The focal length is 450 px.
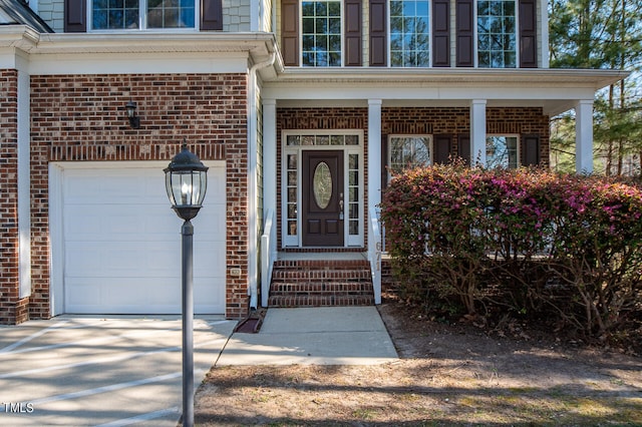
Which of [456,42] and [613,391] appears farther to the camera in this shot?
[456,42]

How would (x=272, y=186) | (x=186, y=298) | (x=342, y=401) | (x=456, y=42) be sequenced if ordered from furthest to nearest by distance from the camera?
(x=456, y=42), (x=272, y=186), (x=342, y=401), (x=186, y=298)

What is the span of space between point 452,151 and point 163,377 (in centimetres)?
713

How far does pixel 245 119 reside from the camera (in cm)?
624

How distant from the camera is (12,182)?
5.99 metres

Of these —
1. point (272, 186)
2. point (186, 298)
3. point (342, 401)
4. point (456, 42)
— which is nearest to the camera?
point (186, 298)

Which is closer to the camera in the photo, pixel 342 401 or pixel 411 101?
pixel 342 401

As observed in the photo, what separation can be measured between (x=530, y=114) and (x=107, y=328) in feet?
28.2

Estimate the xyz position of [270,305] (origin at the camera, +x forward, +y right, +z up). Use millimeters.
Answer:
(6777, -757, -1372)

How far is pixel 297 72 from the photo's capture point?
7.75 meters

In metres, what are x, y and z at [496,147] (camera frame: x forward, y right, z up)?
(9.47, 3.66, 1.37)

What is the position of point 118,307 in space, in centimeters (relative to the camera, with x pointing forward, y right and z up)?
(652, -291, -135)

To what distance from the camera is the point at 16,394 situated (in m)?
3.83

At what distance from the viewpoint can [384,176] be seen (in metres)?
9.37

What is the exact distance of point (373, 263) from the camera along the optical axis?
7.09 m

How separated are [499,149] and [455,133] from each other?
102cm

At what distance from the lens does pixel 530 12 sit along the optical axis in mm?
9180

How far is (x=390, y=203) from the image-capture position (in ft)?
18.7

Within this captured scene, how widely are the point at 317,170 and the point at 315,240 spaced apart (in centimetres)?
141

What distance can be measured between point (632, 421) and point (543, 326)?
2.31m

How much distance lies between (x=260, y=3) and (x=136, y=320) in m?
4.96

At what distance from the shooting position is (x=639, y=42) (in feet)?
36.7

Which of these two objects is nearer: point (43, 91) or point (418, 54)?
point (43, 91)
